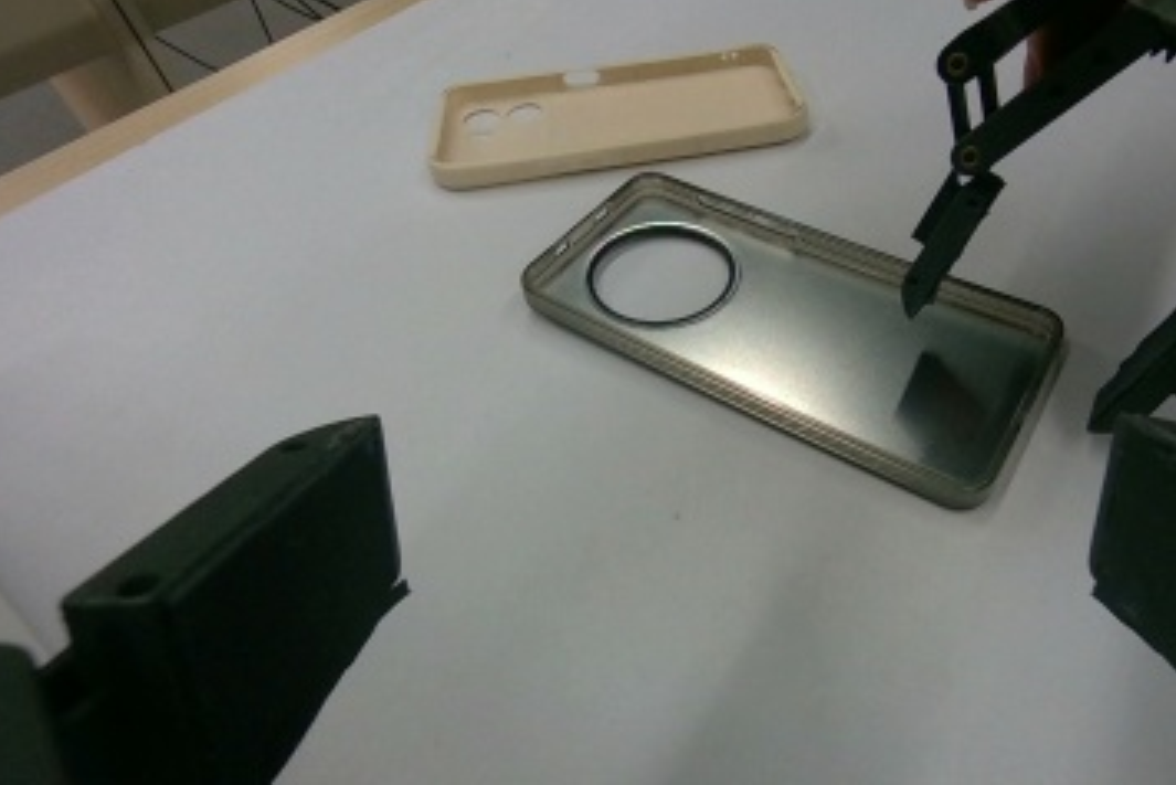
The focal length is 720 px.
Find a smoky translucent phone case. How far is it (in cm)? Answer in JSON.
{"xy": [780, 322], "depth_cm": 24.7}
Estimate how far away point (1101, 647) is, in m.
0.17
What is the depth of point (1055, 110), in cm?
16.8
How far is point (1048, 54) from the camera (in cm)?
16.8
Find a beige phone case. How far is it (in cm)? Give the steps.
Pixel: (624, 117)
Opposite edges: (434, 141), (798, 91)
Apparent size = √((798 − 434)² + (141 − 91)²) = 367 px
Actual size ≈ 17.1 cm
Distance = focal length × actual size / apparent size = 720 × 17.1 / 367 = 33.5 cm
